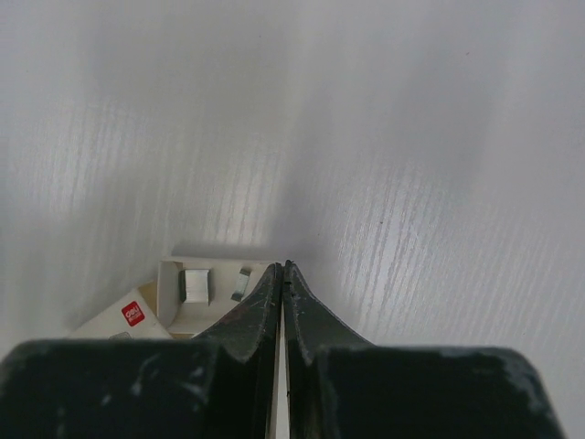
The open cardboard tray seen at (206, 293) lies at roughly 15.3 cm from the camera.
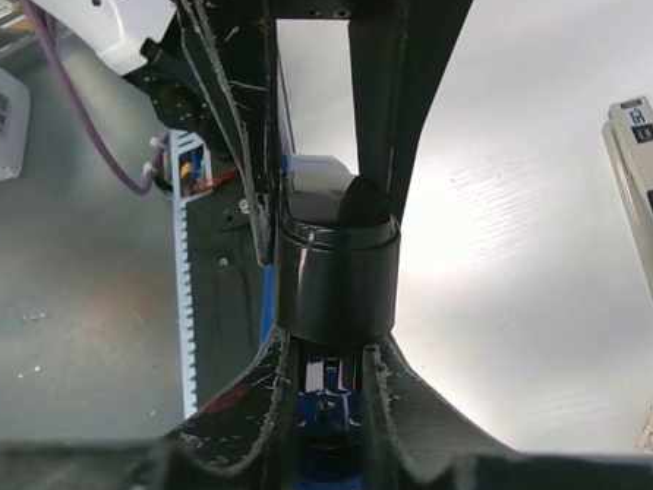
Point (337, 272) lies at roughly 11.8 cm from the camera.
